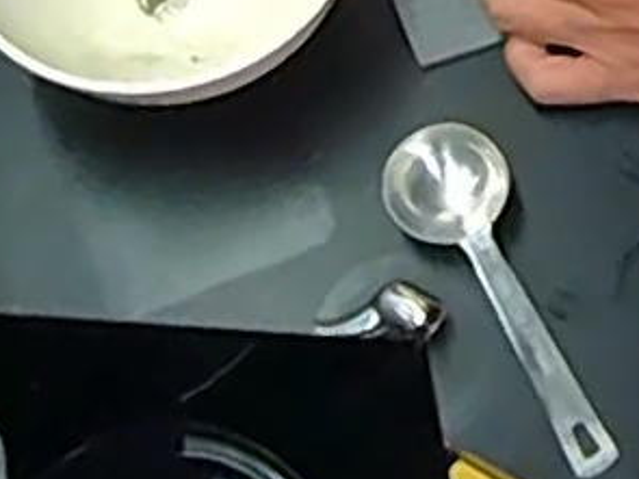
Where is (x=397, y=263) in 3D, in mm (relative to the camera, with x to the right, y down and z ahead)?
(29, 9, 458)

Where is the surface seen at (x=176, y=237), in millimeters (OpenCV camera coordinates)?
(-51, -1, 479)

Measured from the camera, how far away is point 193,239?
0.48m

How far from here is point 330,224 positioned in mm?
472

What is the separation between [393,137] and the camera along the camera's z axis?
0.48 m

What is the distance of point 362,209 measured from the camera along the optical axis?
0.47 metres

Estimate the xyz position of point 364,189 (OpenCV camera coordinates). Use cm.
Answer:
(1.8, -1.9, 47.3)

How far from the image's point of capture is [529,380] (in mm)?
434

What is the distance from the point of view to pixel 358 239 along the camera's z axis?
1.527ft

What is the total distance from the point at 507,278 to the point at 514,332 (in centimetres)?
1.9

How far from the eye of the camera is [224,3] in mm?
503

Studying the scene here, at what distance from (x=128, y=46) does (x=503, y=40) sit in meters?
0.14

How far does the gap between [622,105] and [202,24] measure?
168 millimetres

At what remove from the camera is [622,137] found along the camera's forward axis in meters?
0.46

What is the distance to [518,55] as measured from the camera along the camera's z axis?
0.47 m
